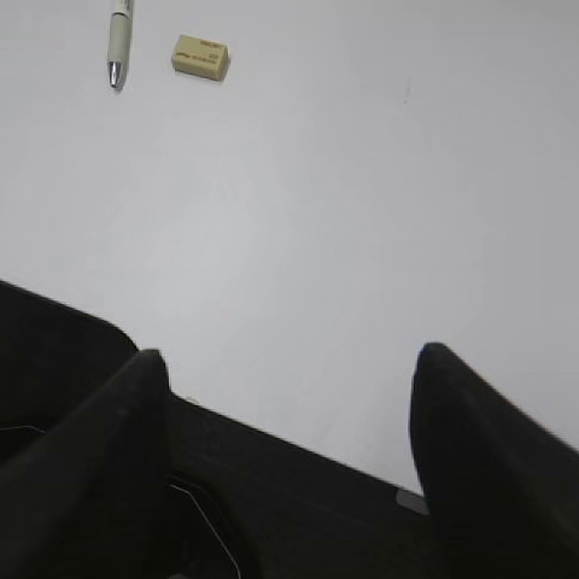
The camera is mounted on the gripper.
In real life, the boxy yellow eraser is about 3.5 centimetres long.
The range from the camera to the pen is 38.5 centimetres.
The real width of the boxy yellow eraser is roughly 2.3 centimetres.
